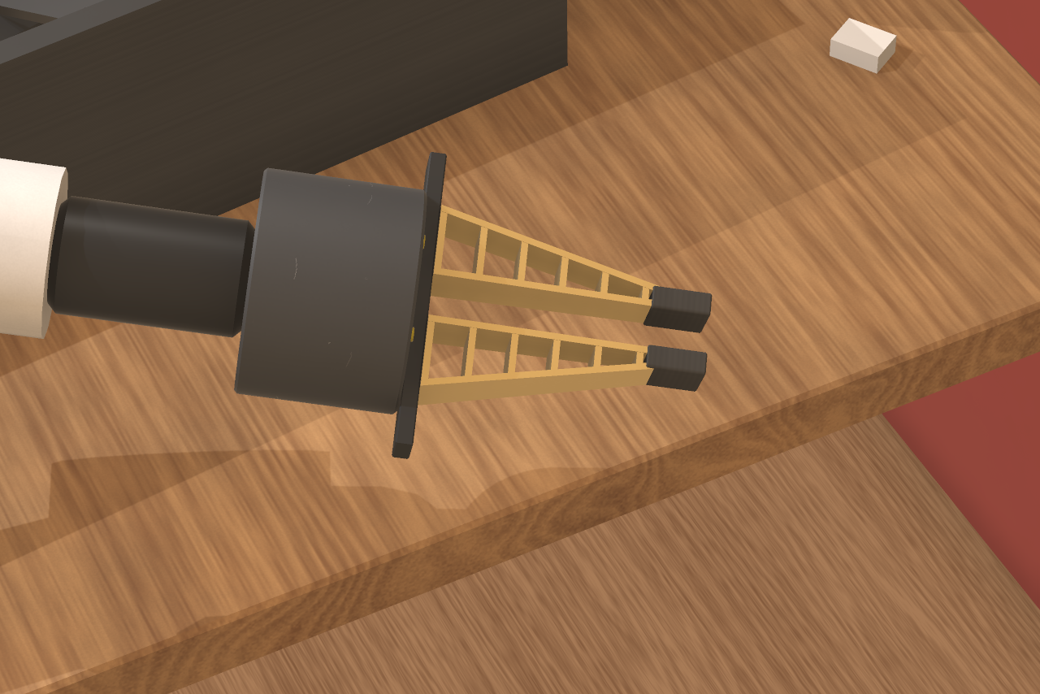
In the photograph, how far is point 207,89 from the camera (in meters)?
1.183

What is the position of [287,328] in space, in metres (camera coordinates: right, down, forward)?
(-0.077, -0.006, 0.976)

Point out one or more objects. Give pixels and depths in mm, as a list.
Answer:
- block (863, 45): 1284 mm

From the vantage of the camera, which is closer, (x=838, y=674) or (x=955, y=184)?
(x=955, y=184)

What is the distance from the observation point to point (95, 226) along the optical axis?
0.989m

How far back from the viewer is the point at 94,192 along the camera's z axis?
1184mm

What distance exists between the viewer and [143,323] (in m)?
1.002

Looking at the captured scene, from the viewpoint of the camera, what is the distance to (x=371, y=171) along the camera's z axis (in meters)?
1.248

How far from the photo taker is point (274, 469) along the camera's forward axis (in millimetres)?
1130

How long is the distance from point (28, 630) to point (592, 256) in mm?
284

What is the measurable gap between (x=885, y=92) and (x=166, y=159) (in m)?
0.313

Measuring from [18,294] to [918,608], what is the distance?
1015 millimetres

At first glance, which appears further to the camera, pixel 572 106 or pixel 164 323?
pixel 572 106

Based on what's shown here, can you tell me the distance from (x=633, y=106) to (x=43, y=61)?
0.273 m

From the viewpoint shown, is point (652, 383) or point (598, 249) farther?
point (598, 249)

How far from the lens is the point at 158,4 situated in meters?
1.141

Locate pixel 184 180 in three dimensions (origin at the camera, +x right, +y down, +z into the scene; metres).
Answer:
(-0.137, -0.068, 1.207)

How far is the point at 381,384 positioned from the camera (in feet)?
3.244
